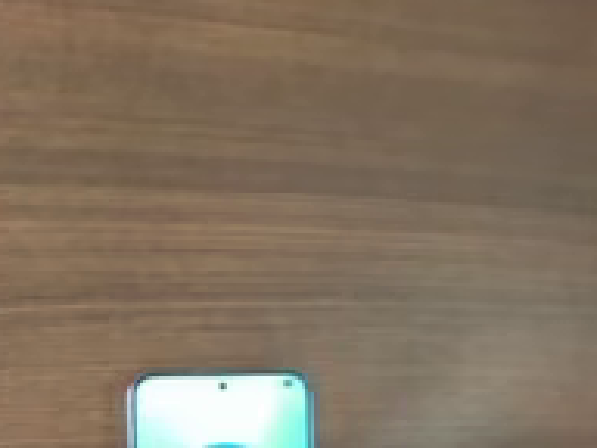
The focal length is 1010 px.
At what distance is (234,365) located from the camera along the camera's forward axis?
37.8cm

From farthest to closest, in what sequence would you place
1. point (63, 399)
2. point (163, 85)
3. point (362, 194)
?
point (362, 194), point (163, 85), point (63, 399)

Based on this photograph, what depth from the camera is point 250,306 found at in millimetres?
385

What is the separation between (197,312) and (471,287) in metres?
0.12

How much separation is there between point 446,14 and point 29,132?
0.19 meters

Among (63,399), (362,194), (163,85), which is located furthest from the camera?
(362,194)

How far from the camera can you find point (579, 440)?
0.44 m

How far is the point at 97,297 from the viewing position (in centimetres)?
36.1

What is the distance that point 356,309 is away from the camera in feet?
1.33

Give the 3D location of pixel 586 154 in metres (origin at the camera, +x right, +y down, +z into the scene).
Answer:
(0.127, -0.030, 0.469)

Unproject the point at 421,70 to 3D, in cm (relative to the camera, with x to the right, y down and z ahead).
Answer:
(5.0, -6.3, 43.9)

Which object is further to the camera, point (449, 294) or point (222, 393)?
point (449, 294)

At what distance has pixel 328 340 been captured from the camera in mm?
397

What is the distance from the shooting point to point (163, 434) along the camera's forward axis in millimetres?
353

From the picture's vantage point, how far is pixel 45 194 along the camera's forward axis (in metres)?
0.36

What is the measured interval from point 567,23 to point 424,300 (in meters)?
0.15

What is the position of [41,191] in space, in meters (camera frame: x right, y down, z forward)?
(-0.092, -0.012, 0.360)

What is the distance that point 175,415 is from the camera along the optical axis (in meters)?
0.36

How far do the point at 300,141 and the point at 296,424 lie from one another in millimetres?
112

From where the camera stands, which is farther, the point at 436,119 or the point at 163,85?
the point at 436,119

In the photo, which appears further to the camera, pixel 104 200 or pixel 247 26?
pixel 247 26

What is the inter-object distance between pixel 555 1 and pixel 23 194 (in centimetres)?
25.8

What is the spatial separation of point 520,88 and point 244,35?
0.13m
